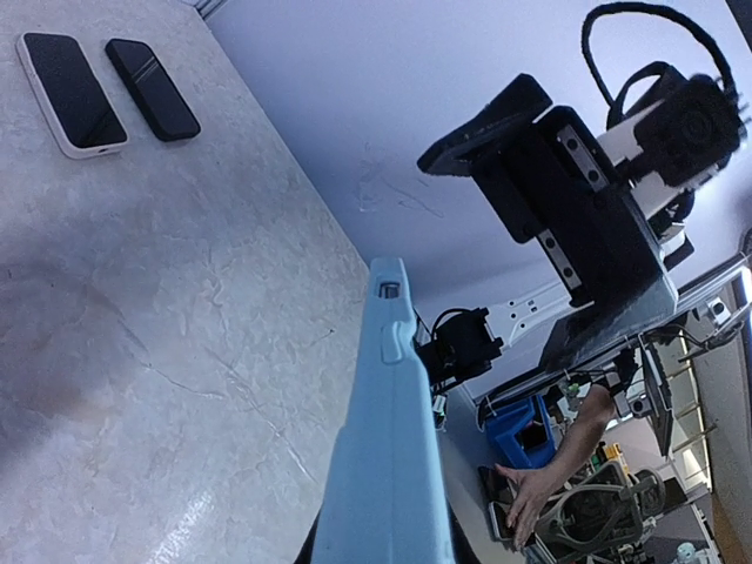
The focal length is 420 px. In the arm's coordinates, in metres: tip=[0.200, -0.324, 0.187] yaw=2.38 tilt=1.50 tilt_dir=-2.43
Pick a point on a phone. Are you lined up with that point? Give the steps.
Phone: pixel (87, 128)
Spot straight below the gripper: (101, 551)
Offset right in the image ≈ -0.187 m
Offset up in the image ≈ 0.245 m
Image right, in the arm's axes = (cos(yaw), sin(yaw)) = (cos(2.38), sin(2.38)) = (-0.724, 0.690)
Image up, in the arm's axes = (-sin(yaw), cos(yaw)) = (-0.690, -0.724)
Move = offset right × image right + offset up × image up = -0.187 × (-0.724, 0.690) + 0.245 × (-0.690, -0.724) = (-0.034, -0.306) m
Target = tip + move = (0.200, -0.324) + (-0.034, -0.306) = (0.166, -0.630) m
Length of the move = √((-0.034)² + (-0.306)²) = 0.308 m
Lined up (within 0.02 m)? 0.308 ≥ 0.02, so no
